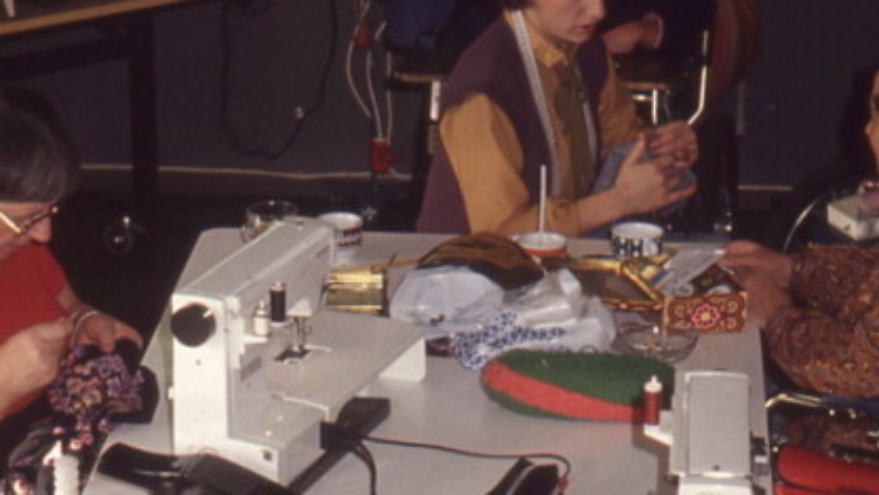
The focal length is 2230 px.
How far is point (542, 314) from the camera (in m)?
3.525
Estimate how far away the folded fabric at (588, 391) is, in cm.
337.9
